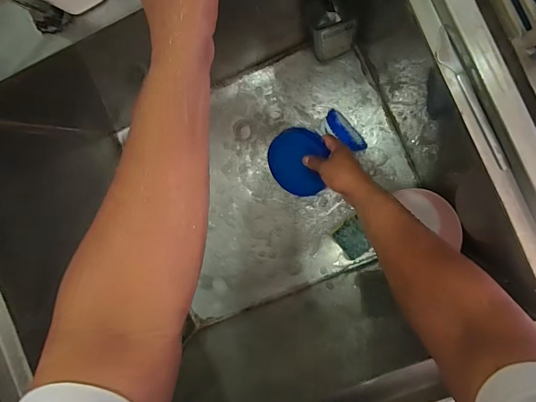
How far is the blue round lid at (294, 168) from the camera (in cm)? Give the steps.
Endpoints: (299, 127), (300, 197)
Real span ≈ 12.4 cm
Span in the image = √((300 − 299)² + (197 − 127)²) = 70 px
Focal length ≈ 340 px
Distance = focal length × real span / span in the image = 340 × 12.4 / 70 = 60.2 cm
